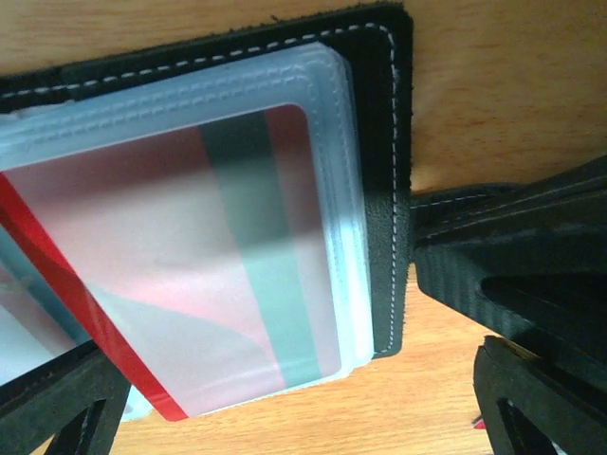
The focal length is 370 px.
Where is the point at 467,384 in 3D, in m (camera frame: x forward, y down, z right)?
(0.153, 0.066, 0.069)

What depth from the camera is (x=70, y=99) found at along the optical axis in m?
0.06

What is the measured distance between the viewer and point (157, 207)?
0.07m

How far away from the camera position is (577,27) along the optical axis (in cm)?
6.6

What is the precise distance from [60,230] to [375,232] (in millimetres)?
63

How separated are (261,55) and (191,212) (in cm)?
3.0

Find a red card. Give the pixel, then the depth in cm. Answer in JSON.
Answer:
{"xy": [181, 284], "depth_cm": 7.6}

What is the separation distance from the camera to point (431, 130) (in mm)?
77

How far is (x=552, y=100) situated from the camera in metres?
0.07

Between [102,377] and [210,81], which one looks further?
[102,377]

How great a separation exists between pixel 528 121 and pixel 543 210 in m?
0.02

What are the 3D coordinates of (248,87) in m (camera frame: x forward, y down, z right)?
(0.060, -0.022, -0.009)

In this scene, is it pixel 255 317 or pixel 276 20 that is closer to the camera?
pixel 276 20

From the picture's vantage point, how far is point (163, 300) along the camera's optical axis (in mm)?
78

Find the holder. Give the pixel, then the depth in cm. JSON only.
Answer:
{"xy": [384, 123], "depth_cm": 7.1}

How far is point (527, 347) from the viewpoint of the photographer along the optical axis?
0.08m

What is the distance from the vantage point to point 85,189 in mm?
63

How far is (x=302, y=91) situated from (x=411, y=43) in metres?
0.02
